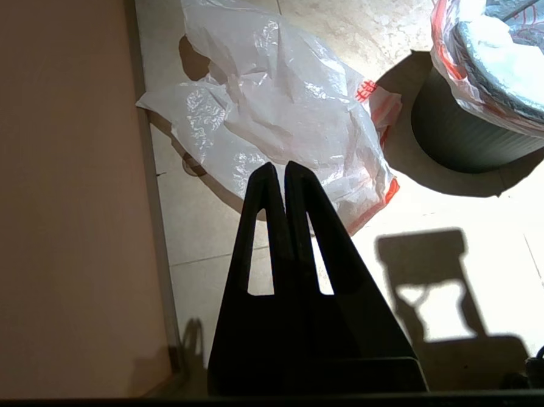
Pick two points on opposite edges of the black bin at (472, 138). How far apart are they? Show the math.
Real size ≈ 17.9 cm
Endpoints: (414, 102), (510, 162)
Apparent size = √((510 - 414)² + (162 - 102)²) = 113 px
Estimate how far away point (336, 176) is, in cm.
57.6
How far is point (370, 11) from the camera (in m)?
0.84
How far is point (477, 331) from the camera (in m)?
0.64
